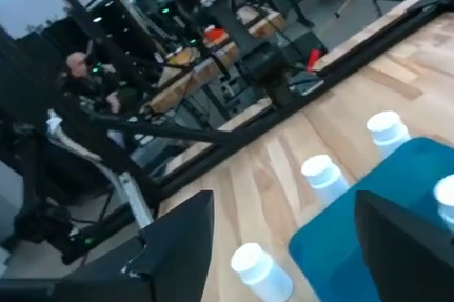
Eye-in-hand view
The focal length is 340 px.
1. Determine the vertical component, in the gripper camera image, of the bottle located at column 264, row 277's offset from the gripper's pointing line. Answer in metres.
down 0.198
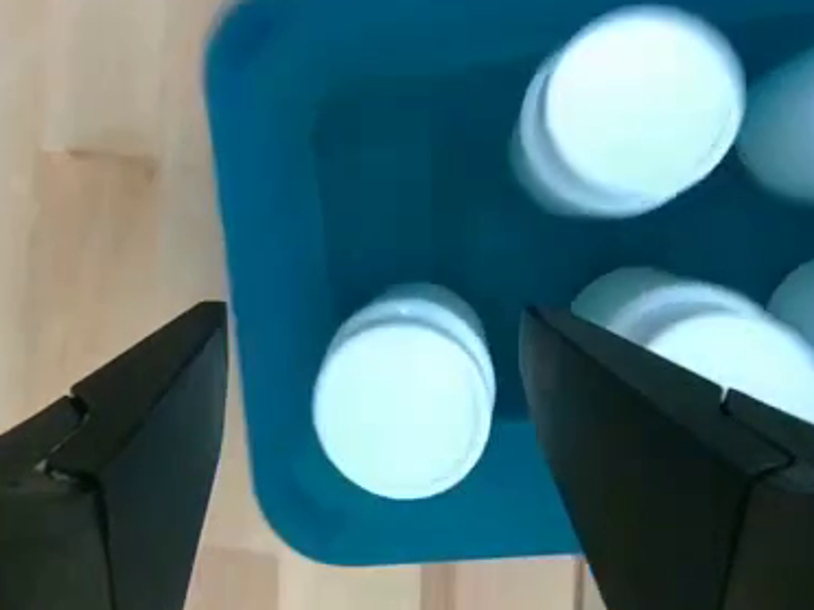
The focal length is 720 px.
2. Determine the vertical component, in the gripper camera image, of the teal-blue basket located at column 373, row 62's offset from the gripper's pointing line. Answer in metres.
up 0.026
